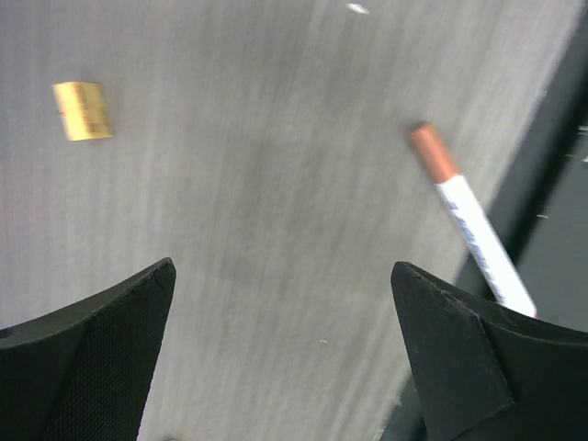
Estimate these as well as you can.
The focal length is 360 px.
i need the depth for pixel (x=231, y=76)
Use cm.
20.0 centimetres
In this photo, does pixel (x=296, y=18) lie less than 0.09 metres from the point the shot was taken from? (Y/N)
N
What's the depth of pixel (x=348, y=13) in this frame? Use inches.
7.0 inches
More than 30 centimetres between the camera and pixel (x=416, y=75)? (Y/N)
N
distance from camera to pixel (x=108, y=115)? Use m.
0.224 metres
